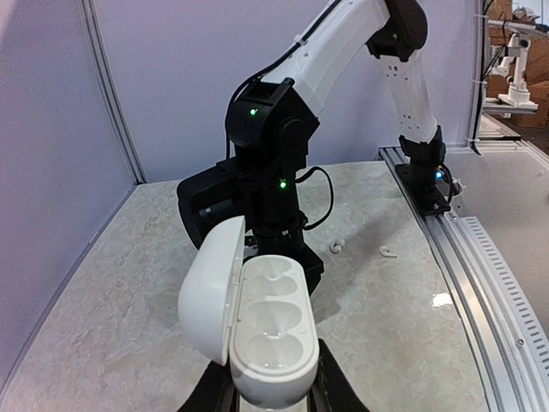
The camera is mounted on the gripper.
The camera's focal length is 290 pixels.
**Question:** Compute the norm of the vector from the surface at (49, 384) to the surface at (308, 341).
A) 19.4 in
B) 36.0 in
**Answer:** A

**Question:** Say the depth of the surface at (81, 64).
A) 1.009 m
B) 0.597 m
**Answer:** B

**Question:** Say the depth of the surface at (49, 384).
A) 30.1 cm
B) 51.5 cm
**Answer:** A

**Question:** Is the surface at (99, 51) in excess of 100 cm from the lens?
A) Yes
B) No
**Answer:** B

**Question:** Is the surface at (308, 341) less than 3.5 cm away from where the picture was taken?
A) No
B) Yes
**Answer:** A

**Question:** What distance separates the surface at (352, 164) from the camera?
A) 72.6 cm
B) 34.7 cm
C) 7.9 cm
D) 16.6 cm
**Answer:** A

